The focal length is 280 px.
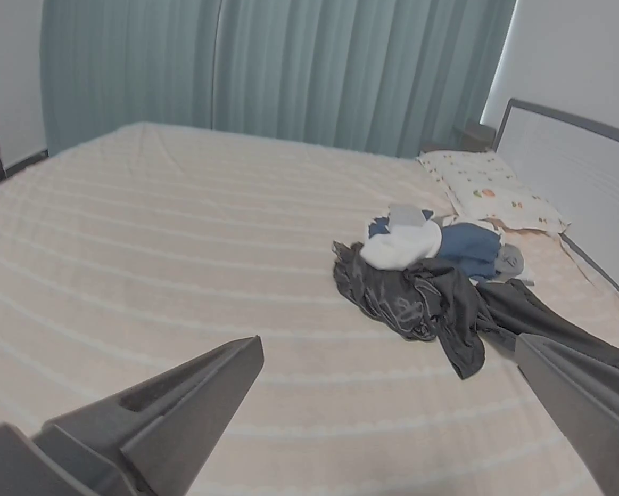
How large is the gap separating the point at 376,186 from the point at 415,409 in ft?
2.544

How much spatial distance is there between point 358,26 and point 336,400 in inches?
65.52

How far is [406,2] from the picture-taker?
1085 millimetres

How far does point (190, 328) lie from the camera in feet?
1.458

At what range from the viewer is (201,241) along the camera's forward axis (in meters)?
0.628

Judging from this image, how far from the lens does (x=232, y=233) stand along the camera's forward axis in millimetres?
665

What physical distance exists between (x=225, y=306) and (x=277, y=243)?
0.684 feet

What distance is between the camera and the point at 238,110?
5.215 ft

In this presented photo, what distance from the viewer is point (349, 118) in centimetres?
153.3

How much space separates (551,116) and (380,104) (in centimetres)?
96.4

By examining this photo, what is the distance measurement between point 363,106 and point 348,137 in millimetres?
215

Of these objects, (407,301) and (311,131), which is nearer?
(407,301)

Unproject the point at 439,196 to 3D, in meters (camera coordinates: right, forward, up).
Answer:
(0.475, 0.929, 0.185)

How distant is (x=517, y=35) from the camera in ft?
3.123

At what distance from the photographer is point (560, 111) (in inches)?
27.59

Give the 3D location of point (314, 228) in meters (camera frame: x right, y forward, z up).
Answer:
(0.013, 0.709, 0.050)

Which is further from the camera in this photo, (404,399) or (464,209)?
(464,209)

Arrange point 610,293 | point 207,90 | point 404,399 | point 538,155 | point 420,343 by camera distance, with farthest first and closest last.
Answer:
point 207,90, point 538,155, point 610,293, point 420,343, point 404,399

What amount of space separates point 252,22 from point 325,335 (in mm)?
1656

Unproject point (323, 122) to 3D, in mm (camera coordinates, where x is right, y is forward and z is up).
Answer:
(59, 1565, 750)

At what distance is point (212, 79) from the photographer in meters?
1.479

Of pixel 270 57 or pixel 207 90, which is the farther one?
pixel 207 90

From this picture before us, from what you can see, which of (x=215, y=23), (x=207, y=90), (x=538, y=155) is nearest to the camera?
(x=538, y=155)
